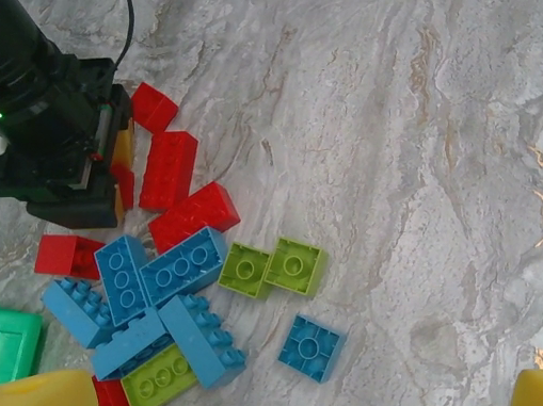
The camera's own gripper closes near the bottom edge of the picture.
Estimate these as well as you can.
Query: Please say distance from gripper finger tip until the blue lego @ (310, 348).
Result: Approx. 0.171 meters
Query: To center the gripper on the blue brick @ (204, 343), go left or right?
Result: Left
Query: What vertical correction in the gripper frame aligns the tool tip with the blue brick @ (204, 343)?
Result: 0.107 meters down
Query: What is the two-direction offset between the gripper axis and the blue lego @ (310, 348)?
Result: 0.006 meters to the right and 0.103 meters down
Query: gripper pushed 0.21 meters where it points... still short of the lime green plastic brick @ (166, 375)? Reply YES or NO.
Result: NO
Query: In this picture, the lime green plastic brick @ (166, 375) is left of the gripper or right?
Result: Left
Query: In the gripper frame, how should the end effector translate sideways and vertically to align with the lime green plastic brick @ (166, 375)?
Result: 0.096 meters to the left and 0.147 meters down
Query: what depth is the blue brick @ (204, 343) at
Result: Approx. 0.270 meters
